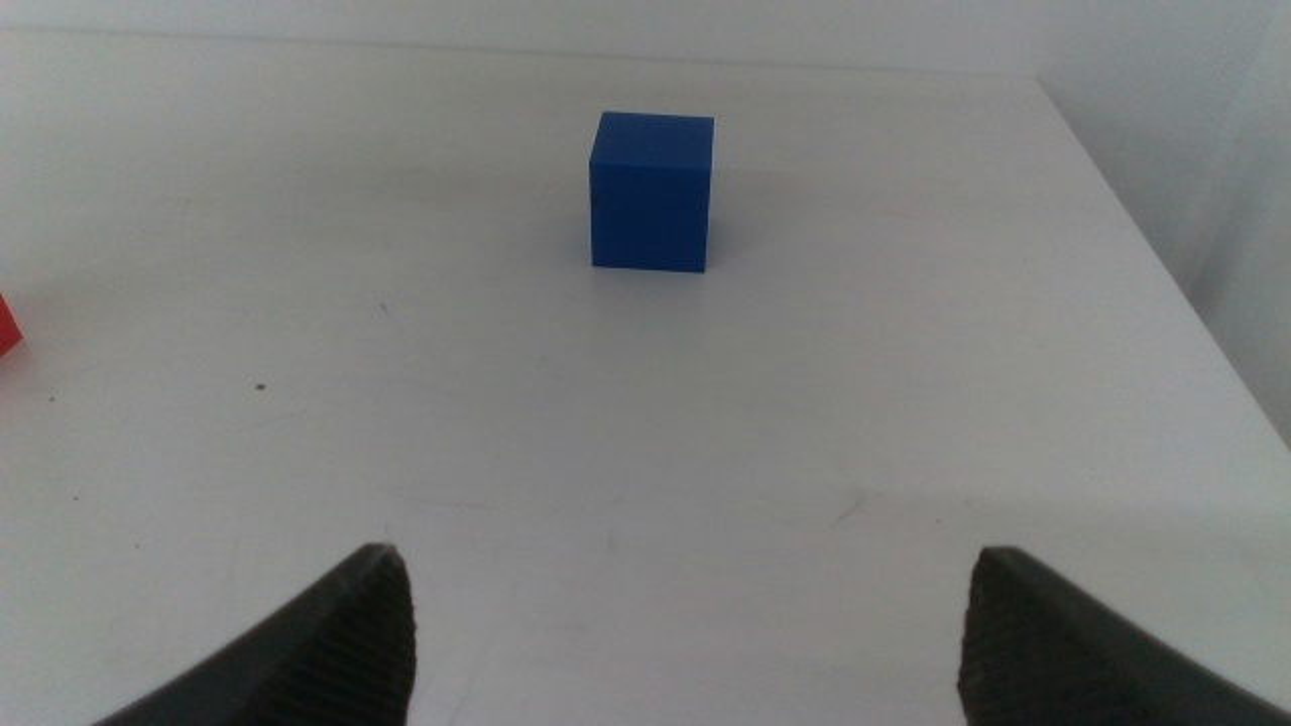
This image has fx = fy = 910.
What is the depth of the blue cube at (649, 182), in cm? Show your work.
Actual span: about 7.1 cm
Edge pixels: (644, 269), (653, 116)
Apparent span = sqrt((653 - 644)^2 + (269 - 116)^2) = 153 px
Depth = focal length * actual span / apparent span = 910 * 7.1 / 153 = 42.2 cm
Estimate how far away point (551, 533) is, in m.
0.295
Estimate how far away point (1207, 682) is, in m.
0.084
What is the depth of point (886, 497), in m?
0.312
